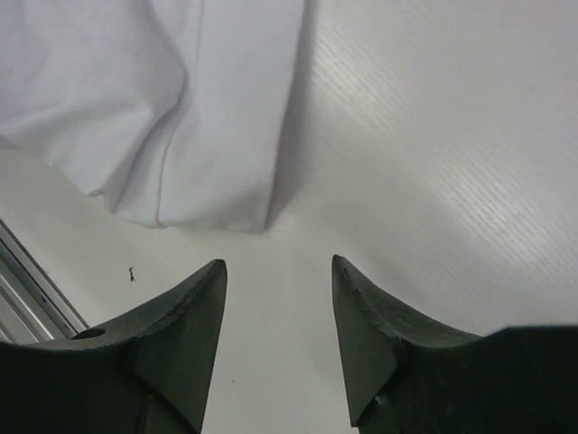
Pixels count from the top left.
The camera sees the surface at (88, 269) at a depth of 0.297 m.
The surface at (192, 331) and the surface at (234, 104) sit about 0.174 m from each other.
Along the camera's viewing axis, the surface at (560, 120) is 0.182 m out.
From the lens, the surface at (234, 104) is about 0.235 m away.
